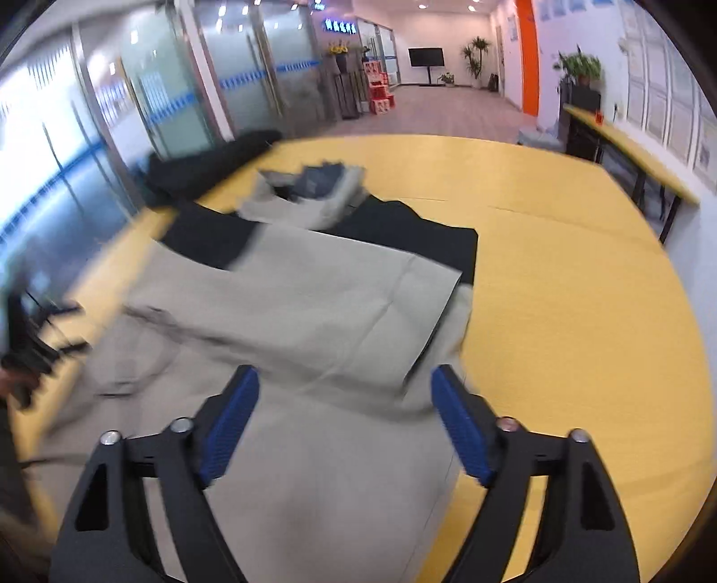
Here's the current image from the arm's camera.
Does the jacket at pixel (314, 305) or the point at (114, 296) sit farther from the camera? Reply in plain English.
The point at (114, 296) sits farther back.
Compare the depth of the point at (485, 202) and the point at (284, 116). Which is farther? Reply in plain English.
It would be the point at (284, 116).
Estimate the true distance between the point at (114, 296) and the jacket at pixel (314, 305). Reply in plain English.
It's about 0.457 m.
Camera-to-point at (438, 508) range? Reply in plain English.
Estimated at 0.138 m.
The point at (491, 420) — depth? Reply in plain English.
Around 0.072 m.
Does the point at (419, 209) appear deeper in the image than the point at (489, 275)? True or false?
True.
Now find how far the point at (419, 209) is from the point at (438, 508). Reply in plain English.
Straight line: 0.358 m.
